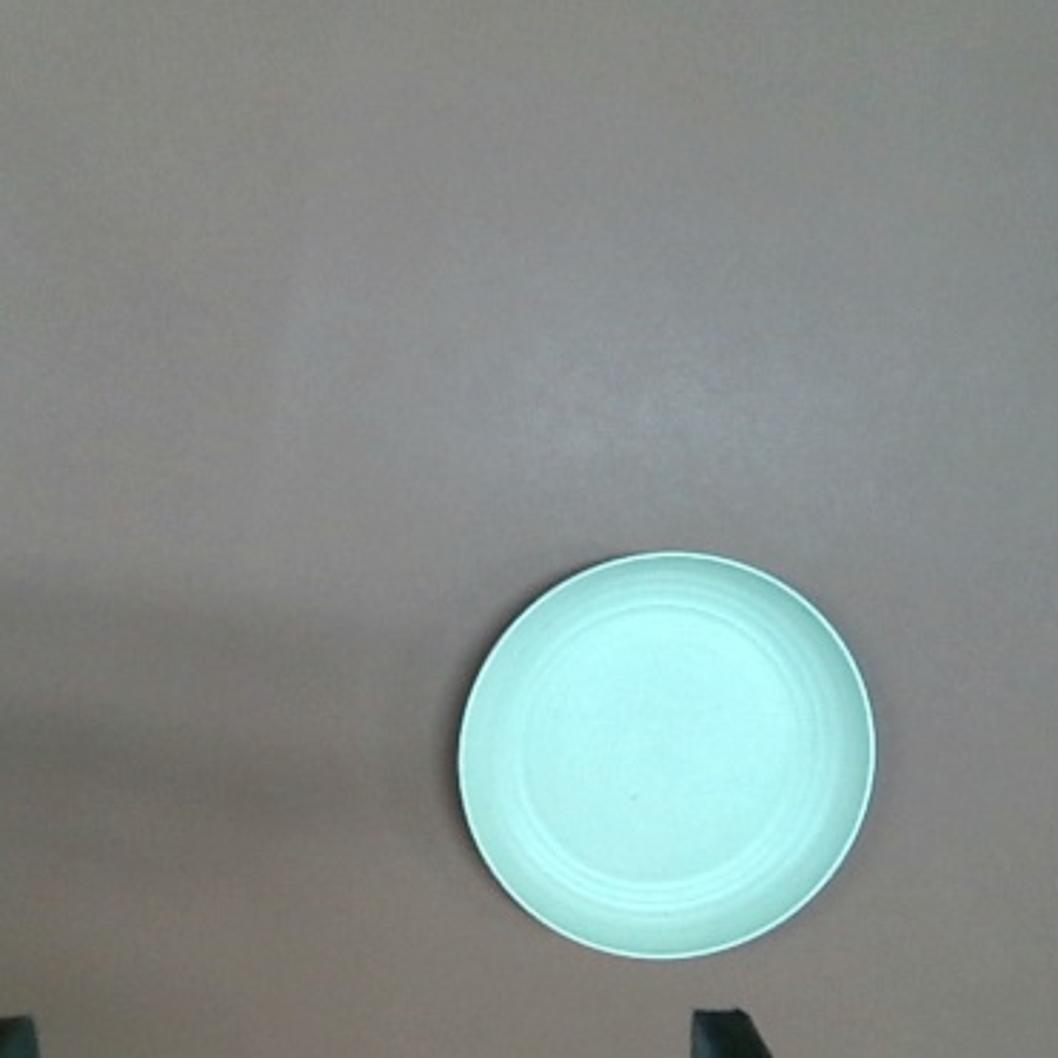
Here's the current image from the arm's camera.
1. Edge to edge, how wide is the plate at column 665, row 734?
8.9 in
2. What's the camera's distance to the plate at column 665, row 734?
23.9 in
